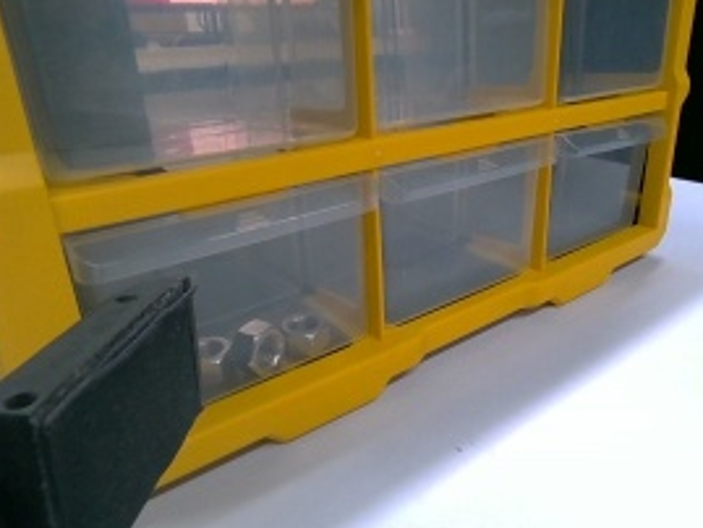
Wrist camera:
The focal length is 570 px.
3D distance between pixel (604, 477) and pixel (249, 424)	14 cm
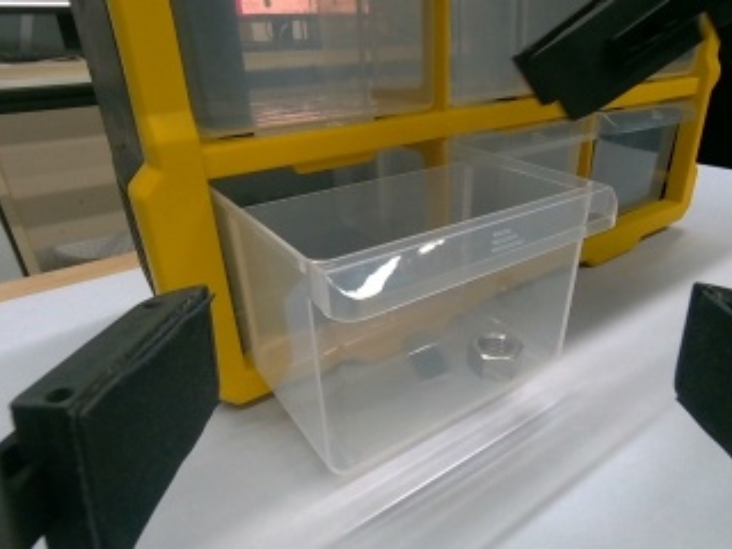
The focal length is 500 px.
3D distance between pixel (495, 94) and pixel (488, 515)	20 cm
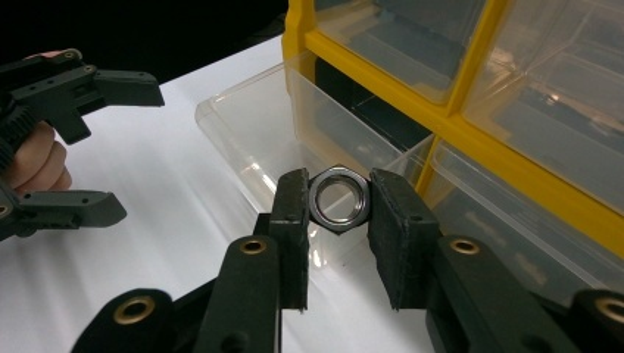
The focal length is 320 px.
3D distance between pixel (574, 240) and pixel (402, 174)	9 cm
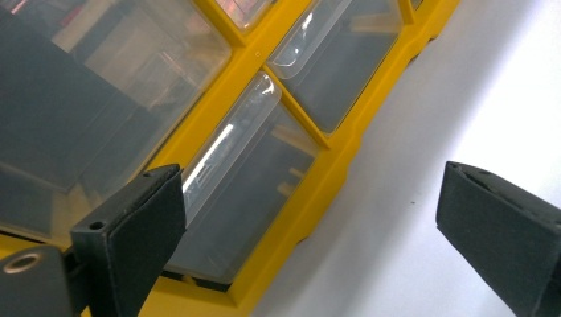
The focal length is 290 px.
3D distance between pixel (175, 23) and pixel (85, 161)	7 cm
